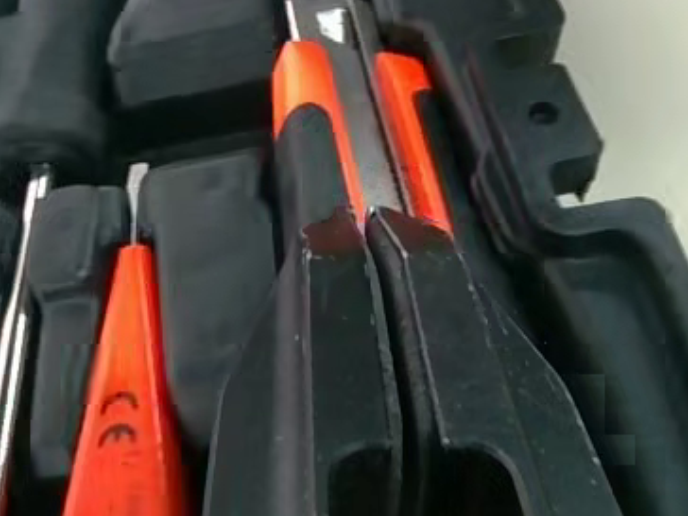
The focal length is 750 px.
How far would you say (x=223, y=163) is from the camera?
12.7cm

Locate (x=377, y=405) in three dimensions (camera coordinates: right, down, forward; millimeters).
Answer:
(3, 12, 62)

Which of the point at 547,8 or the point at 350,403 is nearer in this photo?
the point at 350,403

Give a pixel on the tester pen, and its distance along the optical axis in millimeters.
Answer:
(123, 460), 103 millimeters

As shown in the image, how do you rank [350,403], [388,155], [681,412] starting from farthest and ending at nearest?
[388,155], [681,412], [350,403]

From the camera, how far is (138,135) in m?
0.149

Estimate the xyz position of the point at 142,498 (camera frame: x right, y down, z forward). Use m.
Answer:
(-0.027, 0.032, 0.099)

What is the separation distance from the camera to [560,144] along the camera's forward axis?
11.4cm

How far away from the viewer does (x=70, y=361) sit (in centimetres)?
11.6

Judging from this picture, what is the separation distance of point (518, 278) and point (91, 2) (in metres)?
0.108

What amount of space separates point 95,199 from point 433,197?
58 millimetres

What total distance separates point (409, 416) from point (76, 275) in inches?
2.96

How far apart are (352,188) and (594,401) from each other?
0.148 ft

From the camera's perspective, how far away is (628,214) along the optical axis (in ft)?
0.346

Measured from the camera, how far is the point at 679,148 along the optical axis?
5.58 inches

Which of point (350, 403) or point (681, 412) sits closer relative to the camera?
point (350, 403)

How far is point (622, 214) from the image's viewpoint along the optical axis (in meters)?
0.106

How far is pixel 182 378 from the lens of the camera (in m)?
0.107
